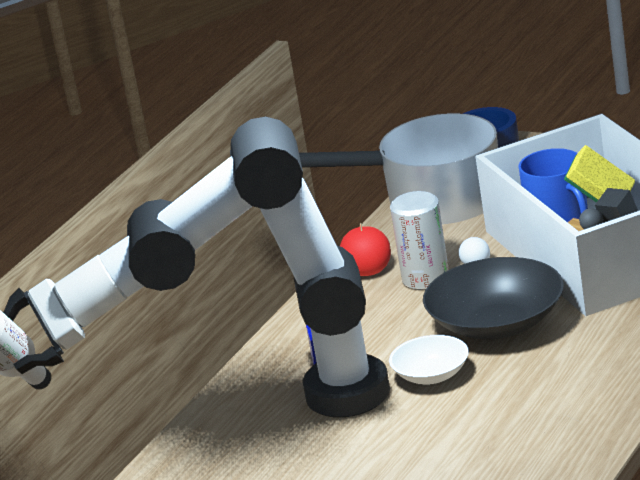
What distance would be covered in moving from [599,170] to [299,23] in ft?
8.436

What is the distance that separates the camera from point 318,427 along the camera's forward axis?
3176 mm

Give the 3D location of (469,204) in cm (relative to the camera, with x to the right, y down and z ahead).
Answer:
(21.3, -5.1, 360.1)

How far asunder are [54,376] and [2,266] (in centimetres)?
156.9

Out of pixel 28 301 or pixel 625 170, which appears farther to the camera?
pixel 625 170

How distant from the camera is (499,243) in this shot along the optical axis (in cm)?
353.2

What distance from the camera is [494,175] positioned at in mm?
3469

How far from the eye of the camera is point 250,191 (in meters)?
3.038

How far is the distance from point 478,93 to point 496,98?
0.174 ft

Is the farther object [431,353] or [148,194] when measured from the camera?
[148,194]

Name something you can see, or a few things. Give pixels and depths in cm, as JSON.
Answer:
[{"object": "sponge", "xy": [596, 174], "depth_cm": 342.0}, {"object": "bowl", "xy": [429, 359], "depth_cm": 327.1}]

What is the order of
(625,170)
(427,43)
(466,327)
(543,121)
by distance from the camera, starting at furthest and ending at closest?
(427,43)
(543,121)
(625,170)
(466,327)

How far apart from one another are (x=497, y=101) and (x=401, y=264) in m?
1.976

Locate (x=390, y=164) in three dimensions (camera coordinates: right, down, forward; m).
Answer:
(0.101, -0.108, 3.605)

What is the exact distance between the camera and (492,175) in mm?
3476

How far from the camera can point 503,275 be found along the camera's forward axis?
3394 mm

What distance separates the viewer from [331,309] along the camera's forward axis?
312.2 centimetres

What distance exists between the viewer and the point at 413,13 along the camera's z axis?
5.873 meters
